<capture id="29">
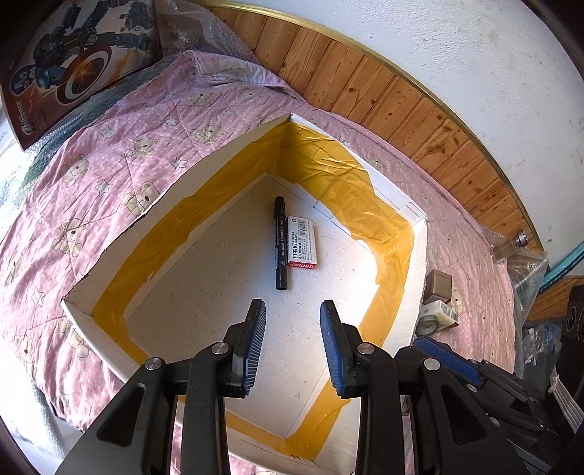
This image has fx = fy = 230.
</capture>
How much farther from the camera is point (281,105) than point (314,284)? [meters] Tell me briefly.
The extra depth of point (281,105) over point (314,284) is 0.18 m.
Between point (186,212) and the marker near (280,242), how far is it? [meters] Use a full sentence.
A string stretched from the marker near (280,242) to point (186,212) would measure 0.12 m.
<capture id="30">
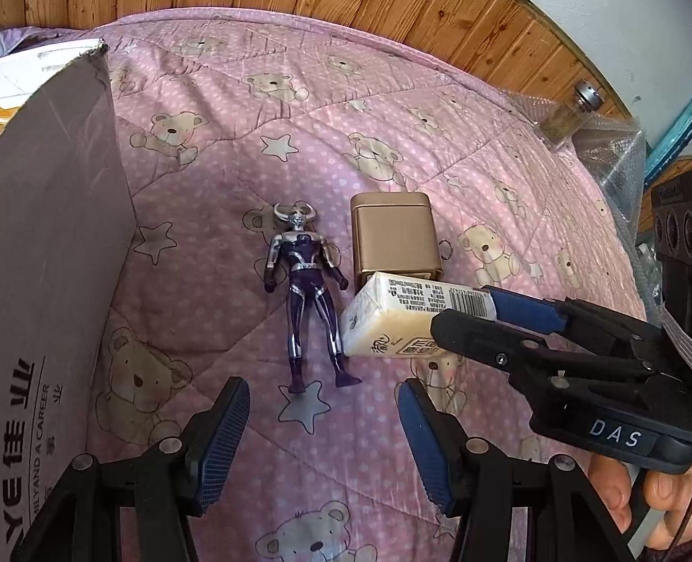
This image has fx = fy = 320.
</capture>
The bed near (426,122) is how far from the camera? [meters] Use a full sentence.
Along the camera's viewing axis, the bed near (426,122) is 0.33 m out.
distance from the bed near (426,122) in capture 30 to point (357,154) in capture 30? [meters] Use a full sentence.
The Euclidean distance from the bed near (426,122) in capture 30 to point (357,154) in capture 30 measures 0.14 m.
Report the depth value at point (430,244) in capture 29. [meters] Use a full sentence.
The z-distance from the camera to point (430,244) in capture 29 is 0.44 m.
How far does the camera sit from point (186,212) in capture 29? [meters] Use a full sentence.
Measured from the camera, point (186,212) in capture 29 is 0.20 m away.
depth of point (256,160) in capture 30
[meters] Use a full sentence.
Along the camera's viewing axis, point (256,160) in capture 30 is 0.21 m out.
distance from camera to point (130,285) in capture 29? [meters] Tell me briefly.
Point (130,285) in capture 29 is at a depth of 0.16 m.
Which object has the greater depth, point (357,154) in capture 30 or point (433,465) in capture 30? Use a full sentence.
Checking point (357,154) in capture 30 against point (433,465) in capture 30, the farther from the camera turns out to be point (357,154) in capture 30.
